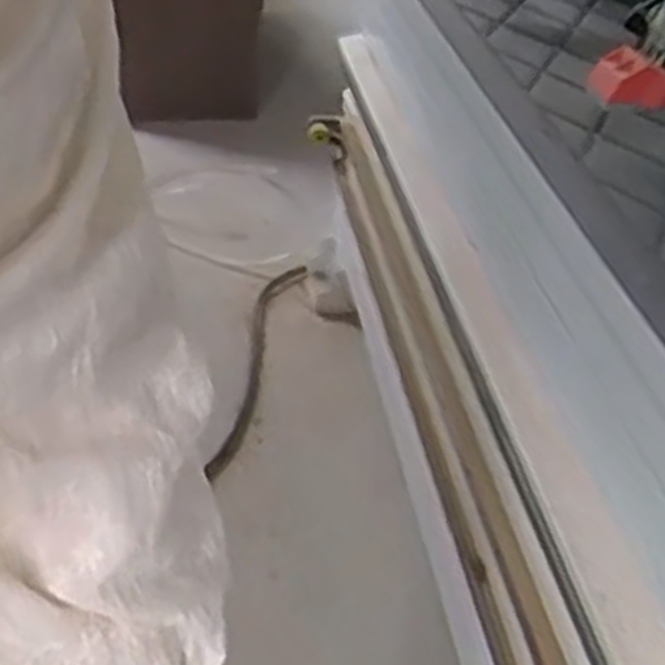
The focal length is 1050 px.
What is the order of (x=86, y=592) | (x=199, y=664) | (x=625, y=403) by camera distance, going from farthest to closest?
(x=625, y=403) → (x=199, y=664) → (x=86, y=592)

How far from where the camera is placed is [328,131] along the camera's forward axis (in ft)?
6.881

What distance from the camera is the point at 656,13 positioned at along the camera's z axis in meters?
1.058

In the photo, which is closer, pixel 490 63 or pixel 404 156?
pixel 490 63

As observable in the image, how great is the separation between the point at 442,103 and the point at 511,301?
405mm

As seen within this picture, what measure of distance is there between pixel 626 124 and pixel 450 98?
25.9cm

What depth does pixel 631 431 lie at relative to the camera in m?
0.871

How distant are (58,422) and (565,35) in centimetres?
130.8

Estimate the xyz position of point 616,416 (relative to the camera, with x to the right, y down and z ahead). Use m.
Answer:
(0.245, 0.072, 0.899)

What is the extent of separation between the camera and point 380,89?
5.906ft

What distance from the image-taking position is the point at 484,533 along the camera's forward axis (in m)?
1.146

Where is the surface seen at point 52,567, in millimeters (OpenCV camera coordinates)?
(-103, 87, 402)

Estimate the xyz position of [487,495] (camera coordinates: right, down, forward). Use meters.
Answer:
(0.166, 0.173, 1.118)

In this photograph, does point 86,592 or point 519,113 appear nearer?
point 86,592

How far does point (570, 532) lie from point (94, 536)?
1.924 ft

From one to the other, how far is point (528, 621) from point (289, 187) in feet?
5.688

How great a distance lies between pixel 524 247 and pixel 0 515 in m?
0.801

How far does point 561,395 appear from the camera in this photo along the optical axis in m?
1.000

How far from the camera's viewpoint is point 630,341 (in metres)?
0.863

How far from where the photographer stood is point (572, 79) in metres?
1.261

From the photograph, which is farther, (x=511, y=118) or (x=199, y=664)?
(x=511, y=118)

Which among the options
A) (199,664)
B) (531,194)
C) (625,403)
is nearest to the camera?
(199,664)

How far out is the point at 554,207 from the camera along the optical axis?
1.033 m
